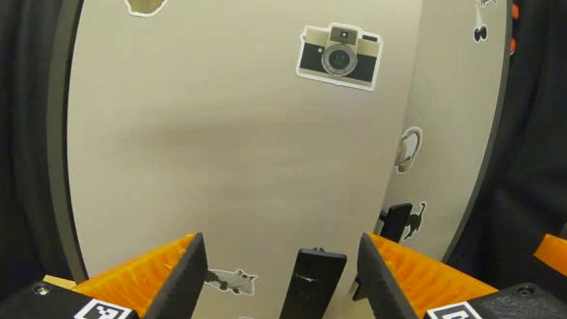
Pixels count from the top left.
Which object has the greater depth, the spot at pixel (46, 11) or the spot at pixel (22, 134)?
When the spot at pixel (46, 11) and the spot at pixel (22, 134) are compared by camera distance, the farther is the spot at pixel (22, 134).
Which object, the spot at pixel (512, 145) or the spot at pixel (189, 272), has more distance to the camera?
Seen from the camera, of the spot at pixel (512, 145) and the spot at pixel (189, 272) the further one is the spot at pixel (512, 145).
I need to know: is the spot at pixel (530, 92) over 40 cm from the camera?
yes
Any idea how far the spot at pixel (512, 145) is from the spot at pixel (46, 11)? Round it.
A straight line from the spot at pixel (512, 145) to the spot at pixel (46, 11) would be 109 cm long.
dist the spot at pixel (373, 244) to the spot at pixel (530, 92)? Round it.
The real-world distance between the spot at pixel (373, 244) and the spot at pixel (530, 92) is approximately 71 cm.
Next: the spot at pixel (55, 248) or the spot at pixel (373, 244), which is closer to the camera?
Measured from the camera, the closer of the spot at pixel (55, 248) and the spot at pixel (373, 244) is the spot at pixel (373, 244).
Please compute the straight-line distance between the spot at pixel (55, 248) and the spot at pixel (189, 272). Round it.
Measured in 3D, the distance from the spot at pixel (55, 248) to the spot at pixel (189, 272) is 77 cm.
